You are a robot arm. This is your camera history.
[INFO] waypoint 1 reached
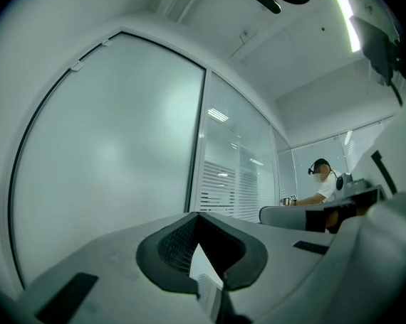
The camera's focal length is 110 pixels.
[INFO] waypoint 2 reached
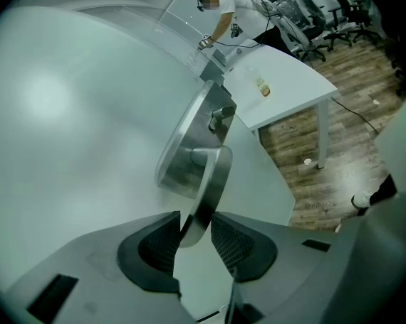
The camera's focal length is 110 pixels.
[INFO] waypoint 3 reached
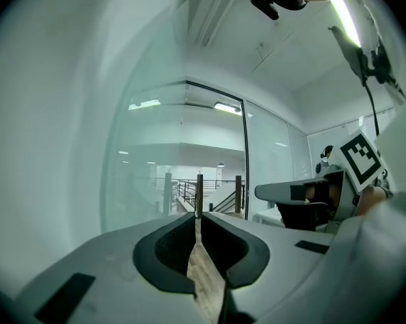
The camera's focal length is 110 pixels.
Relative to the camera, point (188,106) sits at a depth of 2928 millimeters.
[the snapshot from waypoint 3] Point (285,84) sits 2154 millimeters from the camera.
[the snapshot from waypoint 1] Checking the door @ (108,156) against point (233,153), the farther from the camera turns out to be point (233,153).
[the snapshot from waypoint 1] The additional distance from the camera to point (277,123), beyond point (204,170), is 1164 millimeters.
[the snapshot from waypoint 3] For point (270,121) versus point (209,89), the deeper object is point (270,121).
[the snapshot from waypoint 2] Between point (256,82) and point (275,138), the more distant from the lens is point (275,138).
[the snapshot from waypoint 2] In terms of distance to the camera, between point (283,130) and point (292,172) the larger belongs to point (283,130).
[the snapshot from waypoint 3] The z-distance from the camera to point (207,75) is 1201 millimeters.
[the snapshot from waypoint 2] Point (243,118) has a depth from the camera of 491 millimeters.
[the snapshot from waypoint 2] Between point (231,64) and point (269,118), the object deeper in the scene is point (231,64).
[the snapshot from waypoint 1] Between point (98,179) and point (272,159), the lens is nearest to point (98,179).
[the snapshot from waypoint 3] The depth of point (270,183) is 1438 millimeters.
